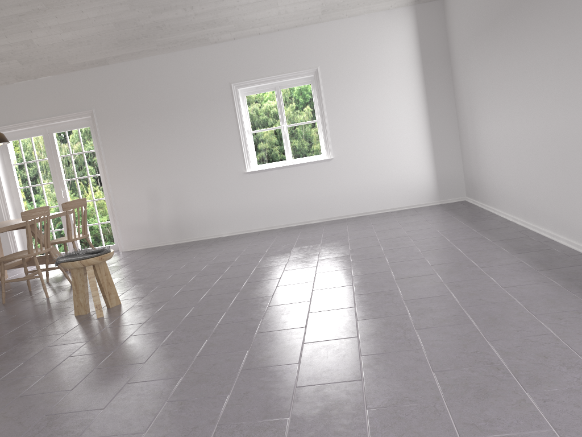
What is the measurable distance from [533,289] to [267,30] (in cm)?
506

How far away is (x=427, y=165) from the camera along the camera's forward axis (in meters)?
6.84

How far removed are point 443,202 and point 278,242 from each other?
2.44 m

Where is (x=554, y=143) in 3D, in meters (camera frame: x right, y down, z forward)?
(1.98, -0.56, 3.79)

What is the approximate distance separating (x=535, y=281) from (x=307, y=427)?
194 centimetres

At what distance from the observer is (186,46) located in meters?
6.86

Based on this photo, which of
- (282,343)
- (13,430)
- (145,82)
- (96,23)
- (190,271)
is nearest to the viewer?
(13,430)

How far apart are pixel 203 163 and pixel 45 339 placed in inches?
154

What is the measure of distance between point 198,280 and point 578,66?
11.4 feet

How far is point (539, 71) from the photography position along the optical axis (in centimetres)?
387

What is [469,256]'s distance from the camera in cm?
397

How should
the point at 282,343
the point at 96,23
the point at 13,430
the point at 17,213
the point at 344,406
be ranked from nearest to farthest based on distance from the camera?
the point at 344,406
the point at 13,430
the point at 282,343
the point at 96,23
the point at 17,213

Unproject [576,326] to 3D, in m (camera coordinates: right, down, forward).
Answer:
(1.36, 0.51, 2.40)

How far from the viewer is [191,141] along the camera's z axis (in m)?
7.09

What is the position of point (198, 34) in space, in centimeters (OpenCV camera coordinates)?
(-124, -244, 670)

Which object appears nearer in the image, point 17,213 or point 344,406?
point 344,406

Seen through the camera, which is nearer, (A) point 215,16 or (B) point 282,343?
(B) point 282,343

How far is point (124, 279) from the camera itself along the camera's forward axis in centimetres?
533

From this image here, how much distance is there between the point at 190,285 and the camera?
14.9 ft

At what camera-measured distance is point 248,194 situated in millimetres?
7126

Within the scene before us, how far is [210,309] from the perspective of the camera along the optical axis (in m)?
3.69

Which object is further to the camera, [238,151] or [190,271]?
[238,151]

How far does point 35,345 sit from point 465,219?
4.29 m
